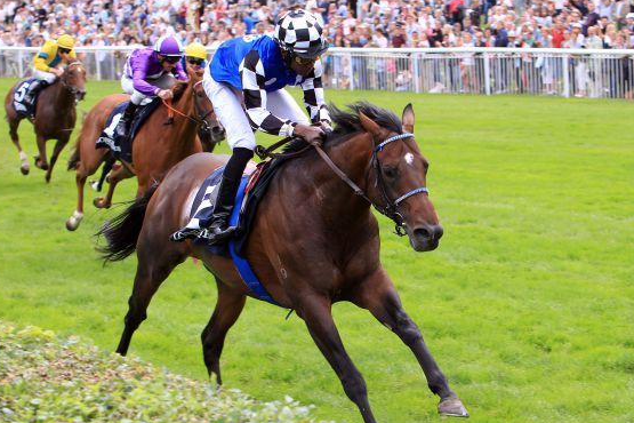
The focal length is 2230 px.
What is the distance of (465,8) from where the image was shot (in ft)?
159

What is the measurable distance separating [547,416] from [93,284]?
775cm

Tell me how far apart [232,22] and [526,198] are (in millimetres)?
32838

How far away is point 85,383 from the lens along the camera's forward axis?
9379 mm

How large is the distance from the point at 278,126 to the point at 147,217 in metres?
2.58

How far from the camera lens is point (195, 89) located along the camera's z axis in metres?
18.6

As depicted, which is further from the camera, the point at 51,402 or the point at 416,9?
the point at 416,9

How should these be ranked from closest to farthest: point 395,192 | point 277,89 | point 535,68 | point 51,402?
point 51,402
point 395,192
point 277,89
point 535,68

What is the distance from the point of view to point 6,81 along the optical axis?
58.4 m

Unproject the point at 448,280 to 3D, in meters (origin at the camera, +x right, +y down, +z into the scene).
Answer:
(1.10, 0.58, 18.69)

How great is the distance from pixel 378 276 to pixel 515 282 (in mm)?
7195

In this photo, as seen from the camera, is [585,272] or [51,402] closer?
[51,402]

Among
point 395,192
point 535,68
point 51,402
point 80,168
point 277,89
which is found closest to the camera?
point 51,402

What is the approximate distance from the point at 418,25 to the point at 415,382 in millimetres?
34155

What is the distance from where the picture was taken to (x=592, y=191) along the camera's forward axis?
25.5m

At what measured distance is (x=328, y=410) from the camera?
12550mm

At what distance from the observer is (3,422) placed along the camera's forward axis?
27.4ft

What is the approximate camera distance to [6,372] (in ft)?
31.4

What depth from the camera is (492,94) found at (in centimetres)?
4377

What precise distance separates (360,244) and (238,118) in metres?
1.93

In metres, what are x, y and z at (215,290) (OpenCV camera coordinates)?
(-0.84, 0.66, 18.41)

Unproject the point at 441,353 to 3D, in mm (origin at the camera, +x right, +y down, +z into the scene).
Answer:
(815, 931, 14569)

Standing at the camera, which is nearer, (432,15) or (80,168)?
(80,168)
